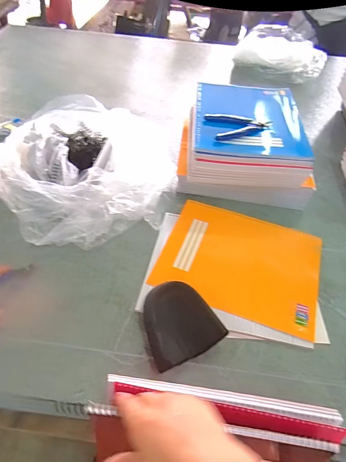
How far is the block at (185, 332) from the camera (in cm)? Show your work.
Endpoints: (153, 363), (225, 327)
Actual size ≈ 10.7 cm
Size in the image = √((225 − 153)² + (363 − 327)²) = 80 px
Focal length ≈ 310 px
Depth = focal length × actual size / size in the image = 310 × 10.7 / 80 = 41.5 cm
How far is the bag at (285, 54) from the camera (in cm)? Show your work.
Endpoints: (244, 36), (313, 79)
Actual size ≈ 27.3 cm
Size in the image = √((313 − 244)² + (79 − 36)²) = 81 px
Depth = focal length × actual size / size in the image = 310 × 27.3 / 81 = 104.5 cm
